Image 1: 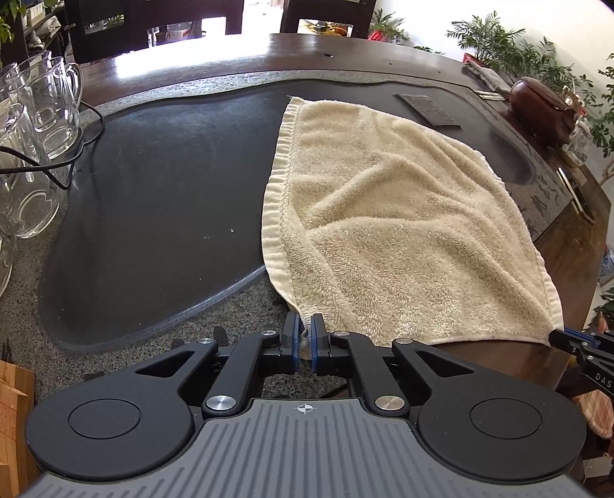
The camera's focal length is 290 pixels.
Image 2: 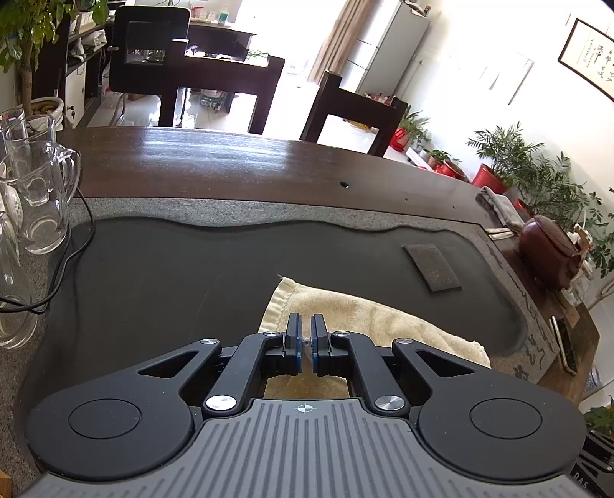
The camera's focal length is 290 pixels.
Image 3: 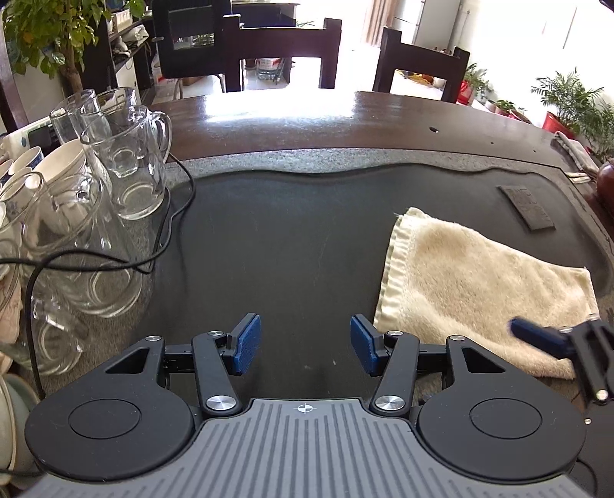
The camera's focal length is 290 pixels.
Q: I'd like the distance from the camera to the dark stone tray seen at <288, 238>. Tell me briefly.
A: Somewhere near 10.4 inches.
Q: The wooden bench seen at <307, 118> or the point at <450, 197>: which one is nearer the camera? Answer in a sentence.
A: That's the point at <450, 197>.
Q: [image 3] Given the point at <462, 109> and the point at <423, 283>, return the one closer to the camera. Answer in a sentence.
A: That's the point at <423, 283>.
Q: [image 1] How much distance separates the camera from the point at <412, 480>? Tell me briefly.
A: 1.4 inches from the camera.
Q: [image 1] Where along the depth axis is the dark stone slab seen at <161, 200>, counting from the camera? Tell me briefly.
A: 8.4 inches or so.
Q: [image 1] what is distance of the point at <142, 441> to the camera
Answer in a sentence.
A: That's 1.7 inches.
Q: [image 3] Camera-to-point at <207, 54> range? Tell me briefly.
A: 49.4 inches, roughly.
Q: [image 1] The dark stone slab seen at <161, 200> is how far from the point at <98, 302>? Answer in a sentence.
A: It's about 3.9 inches.
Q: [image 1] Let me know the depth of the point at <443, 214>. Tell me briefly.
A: Close to 9.8 inches.
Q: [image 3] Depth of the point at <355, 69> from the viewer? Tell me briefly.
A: Somewhere near 97.4 inches.
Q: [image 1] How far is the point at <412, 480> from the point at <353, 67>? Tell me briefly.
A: Looks like 21.6 inches.
